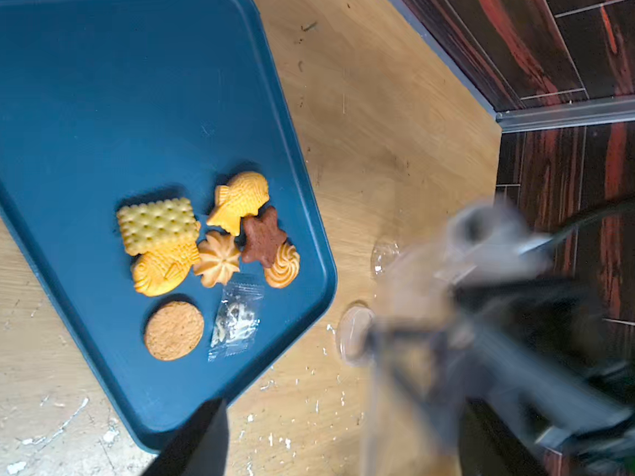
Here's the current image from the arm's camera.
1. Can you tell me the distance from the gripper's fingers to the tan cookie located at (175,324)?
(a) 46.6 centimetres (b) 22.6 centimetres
b
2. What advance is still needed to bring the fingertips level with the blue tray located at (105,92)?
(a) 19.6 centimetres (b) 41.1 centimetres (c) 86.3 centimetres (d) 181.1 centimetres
a
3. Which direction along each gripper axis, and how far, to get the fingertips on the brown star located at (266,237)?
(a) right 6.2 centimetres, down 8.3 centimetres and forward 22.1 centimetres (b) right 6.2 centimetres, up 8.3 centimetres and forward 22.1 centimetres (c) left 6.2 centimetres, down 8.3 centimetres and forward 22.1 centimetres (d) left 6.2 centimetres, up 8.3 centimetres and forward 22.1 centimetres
c
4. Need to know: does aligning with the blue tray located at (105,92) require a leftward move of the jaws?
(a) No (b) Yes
b
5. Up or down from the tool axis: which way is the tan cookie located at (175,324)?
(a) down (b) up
a
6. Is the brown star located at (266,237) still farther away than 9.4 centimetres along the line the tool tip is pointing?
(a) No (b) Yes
b
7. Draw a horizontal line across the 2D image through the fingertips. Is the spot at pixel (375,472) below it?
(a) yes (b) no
a
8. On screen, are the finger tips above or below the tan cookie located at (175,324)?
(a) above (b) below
b
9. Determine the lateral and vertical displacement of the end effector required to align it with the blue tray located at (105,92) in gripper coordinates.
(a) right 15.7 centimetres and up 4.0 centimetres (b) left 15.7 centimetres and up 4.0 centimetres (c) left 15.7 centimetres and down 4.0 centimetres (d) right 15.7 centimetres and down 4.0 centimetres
b
